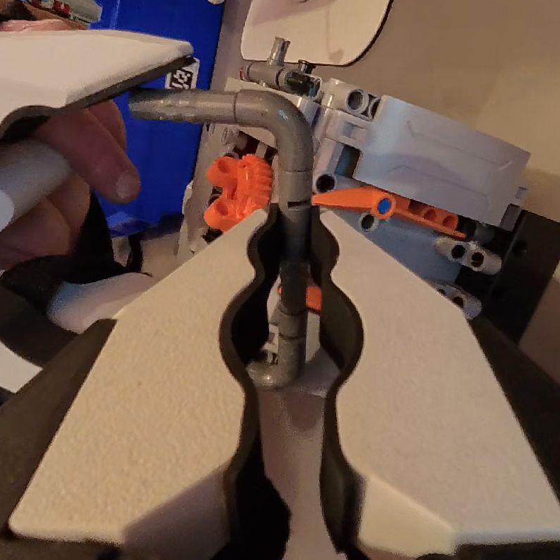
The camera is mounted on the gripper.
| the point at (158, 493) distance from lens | 7 cm |
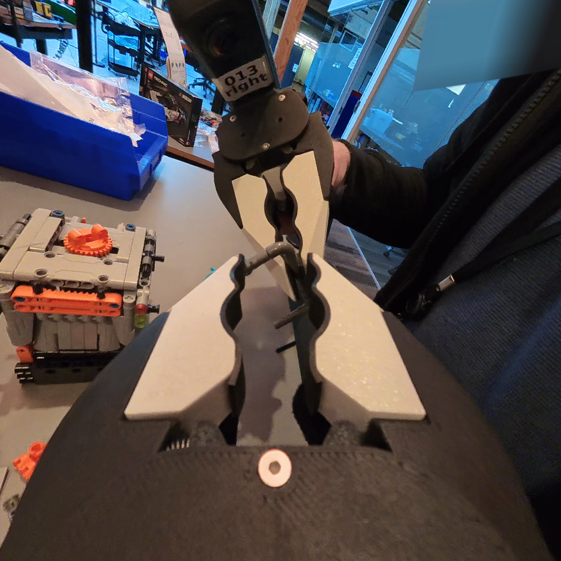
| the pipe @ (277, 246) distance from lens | 15 cm |
